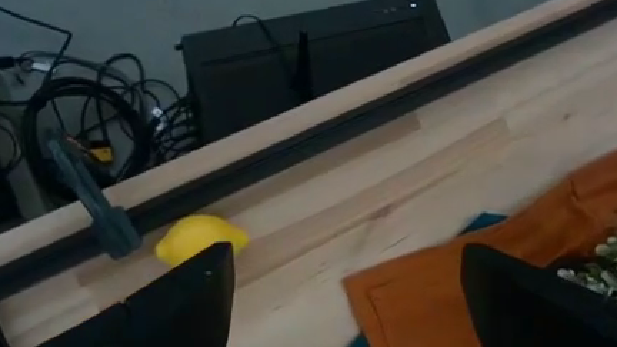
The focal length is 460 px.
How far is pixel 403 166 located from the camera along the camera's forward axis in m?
0.388

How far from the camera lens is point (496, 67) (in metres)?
0.415

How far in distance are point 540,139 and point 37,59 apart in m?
1.135

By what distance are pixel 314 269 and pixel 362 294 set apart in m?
0.042

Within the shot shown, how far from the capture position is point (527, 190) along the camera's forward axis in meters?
0.409

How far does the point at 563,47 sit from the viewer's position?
1.441 ft

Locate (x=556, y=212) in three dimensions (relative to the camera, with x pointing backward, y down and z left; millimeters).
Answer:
(-401, 34, -217)

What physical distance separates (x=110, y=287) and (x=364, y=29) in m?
0.603

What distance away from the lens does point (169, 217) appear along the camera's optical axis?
0.326 meters

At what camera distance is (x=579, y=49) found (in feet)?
1.453

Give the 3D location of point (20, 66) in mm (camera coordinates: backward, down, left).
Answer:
(-1096, -254, 682)

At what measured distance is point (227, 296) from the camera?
9.9cm

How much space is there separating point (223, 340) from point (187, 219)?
0.749 ft

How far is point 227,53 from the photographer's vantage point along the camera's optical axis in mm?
745

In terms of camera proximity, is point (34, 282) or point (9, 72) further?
point (9, 72)

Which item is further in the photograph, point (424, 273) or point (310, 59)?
point (310, 59)

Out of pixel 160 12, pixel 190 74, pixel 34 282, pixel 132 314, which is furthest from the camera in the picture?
pixel 160 12

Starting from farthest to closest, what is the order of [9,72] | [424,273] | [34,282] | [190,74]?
[9,72], [190,74], [424,273], [34,282]

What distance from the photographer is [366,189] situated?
37.7 centimetres

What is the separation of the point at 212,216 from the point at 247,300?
0.236 feet

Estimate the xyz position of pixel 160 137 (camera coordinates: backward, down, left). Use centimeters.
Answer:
(-99.8, -7.6, 31.8)

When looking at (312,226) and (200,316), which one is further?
(312,226)

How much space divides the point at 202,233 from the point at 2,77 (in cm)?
99.5
